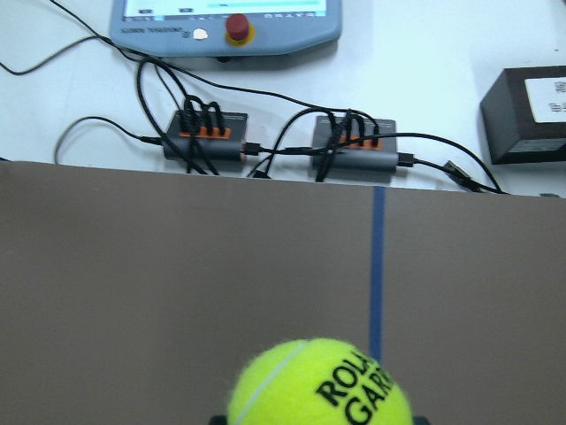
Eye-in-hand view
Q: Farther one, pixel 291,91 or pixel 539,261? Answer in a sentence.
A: Pixel 291,91 is further.
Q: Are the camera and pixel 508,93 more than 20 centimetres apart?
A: Yes
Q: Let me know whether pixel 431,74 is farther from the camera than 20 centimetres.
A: Yes
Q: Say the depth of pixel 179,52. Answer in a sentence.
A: It's about 50.5 centimetres away.
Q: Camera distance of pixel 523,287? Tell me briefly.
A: Maybe 34.3 centimetres.
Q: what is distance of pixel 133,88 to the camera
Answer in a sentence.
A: It's roughly 54.1 centimetres from the lens.
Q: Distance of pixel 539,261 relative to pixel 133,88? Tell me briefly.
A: roughly 50.3 centimetres
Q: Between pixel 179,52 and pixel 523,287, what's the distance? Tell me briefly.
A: roughly 45.1 centimetres
